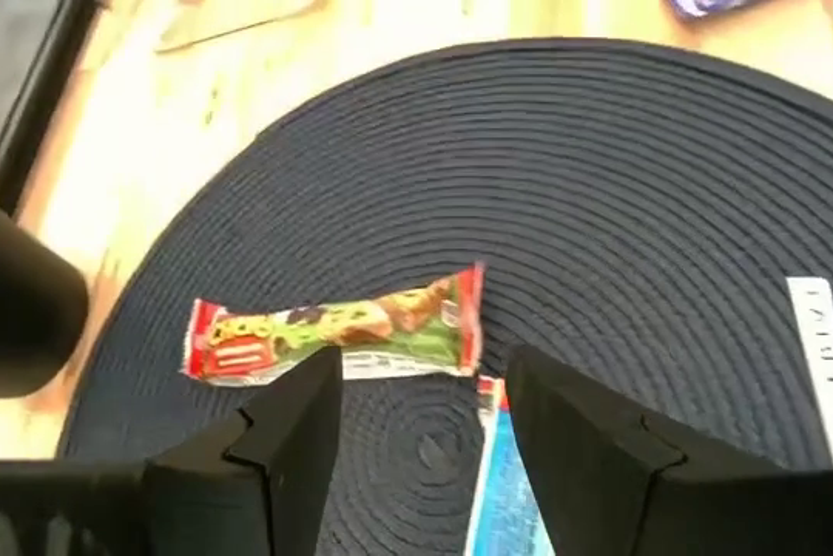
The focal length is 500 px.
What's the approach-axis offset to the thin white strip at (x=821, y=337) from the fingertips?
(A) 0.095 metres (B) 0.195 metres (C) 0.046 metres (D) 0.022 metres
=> C
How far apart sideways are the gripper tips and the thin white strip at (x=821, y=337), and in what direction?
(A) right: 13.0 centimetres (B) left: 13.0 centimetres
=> A
